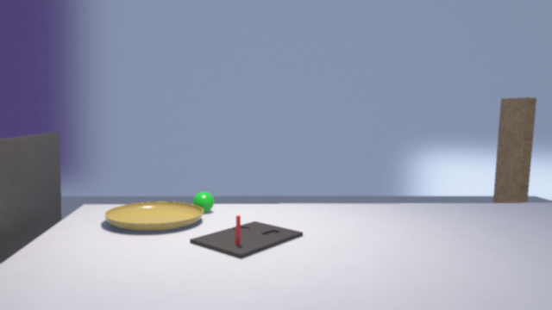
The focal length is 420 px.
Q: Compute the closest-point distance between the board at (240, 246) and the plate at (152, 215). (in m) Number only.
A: 0.079
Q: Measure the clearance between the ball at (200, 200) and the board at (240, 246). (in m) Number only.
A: 0.157
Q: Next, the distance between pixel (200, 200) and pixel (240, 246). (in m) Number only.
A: 0.323
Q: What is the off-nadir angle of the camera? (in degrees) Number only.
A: 84
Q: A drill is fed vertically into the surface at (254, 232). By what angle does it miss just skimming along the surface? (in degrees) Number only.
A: 90
